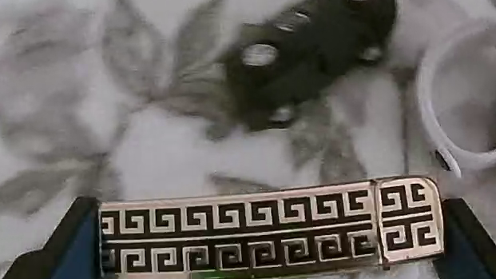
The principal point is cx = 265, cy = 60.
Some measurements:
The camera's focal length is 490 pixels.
Using a camera-centered coordinate system with x right, y down, z forward, where is the black toy car, in cm?
0.4, -0.3, 16.5
Identify the gold patterned bar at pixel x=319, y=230 and give its position relative to the camera as x, y, z in cm, using the axes x right, y down, z forward.
1.2, 3.4, 10.3
